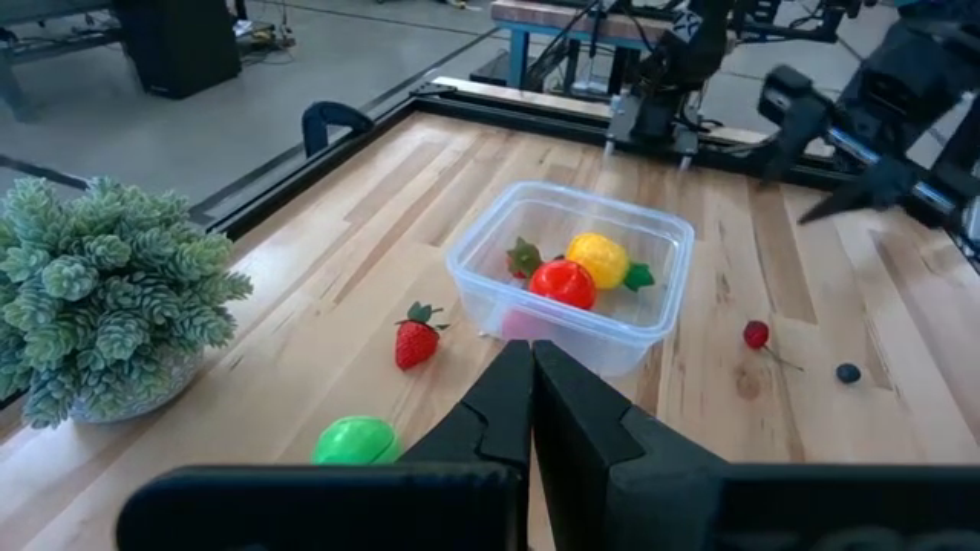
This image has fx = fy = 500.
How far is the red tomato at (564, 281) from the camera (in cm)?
39.2
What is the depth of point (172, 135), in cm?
266.7
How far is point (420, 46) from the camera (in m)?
4.303
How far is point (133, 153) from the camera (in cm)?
246.8
